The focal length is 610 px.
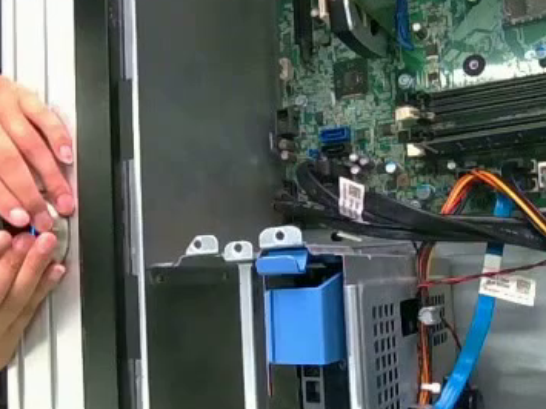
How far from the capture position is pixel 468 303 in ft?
1.067

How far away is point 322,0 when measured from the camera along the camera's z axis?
1.186 ft

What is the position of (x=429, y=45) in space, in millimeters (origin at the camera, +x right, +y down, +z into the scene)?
(88, -89, 339)

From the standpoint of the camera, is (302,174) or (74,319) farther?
(74,319)

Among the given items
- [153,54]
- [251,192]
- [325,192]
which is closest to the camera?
[153,54]

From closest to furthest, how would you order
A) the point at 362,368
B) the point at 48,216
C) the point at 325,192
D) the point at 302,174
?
1. the point at 362,368
2. the point at 325,192
3. the point at 302,174
4. the point at 48,216

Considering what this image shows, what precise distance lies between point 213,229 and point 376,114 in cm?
12.3

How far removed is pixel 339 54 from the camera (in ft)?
1.215

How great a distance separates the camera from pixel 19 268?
0.472 metres

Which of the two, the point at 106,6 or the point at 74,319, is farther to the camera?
the point at 74,319

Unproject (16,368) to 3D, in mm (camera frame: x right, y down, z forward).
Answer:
(-218, 140, 527)

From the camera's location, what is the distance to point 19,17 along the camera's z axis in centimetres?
56.1

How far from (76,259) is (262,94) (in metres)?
0.229

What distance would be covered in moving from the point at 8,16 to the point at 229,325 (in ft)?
1.319

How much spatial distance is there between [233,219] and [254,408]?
120 mm

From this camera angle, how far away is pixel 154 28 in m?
0.264

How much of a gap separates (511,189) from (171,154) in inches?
5.94

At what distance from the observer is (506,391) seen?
32.1 centimetres

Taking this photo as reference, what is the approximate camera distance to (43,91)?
53.6 centimetres

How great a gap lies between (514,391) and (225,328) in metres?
0.160

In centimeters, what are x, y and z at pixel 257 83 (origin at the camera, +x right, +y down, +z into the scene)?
(-0.9, -7.1, 36.4)

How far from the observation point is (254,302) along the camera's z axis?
226mm
